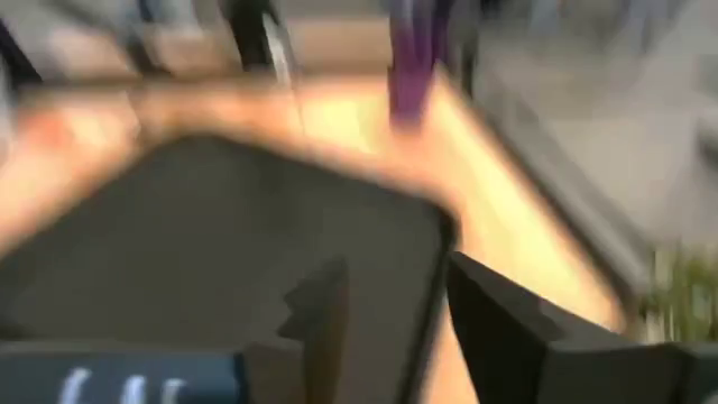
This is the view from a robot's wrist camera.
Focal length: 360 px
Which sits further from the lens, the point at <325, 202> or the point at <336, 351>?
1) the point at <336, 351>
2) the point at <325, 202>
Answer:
2)
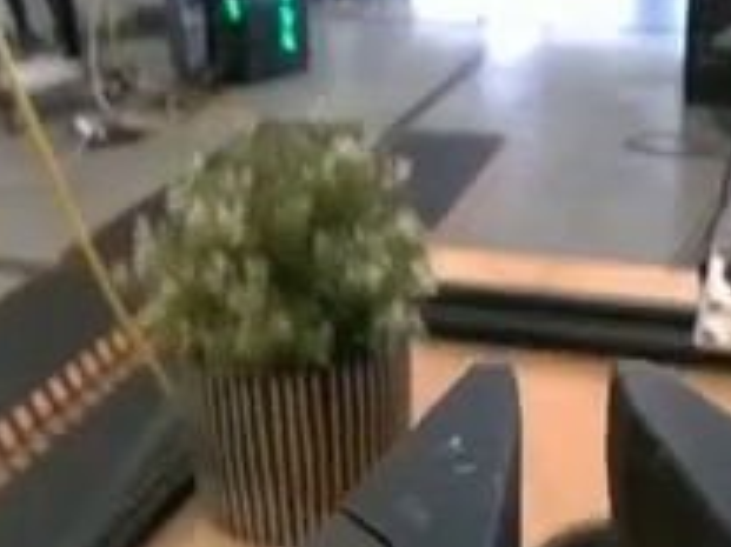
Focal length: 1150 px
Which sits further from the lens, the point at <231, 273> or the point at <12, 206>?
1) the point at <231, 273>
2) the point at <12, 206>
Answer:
2)
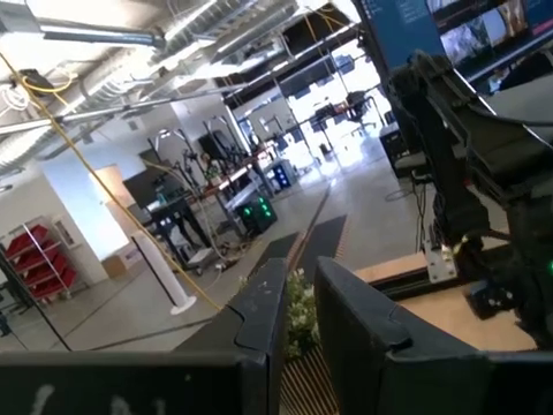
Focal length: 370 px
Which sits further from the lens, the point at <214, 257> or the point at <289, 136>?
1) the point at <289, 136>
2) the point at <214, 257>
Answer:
1)
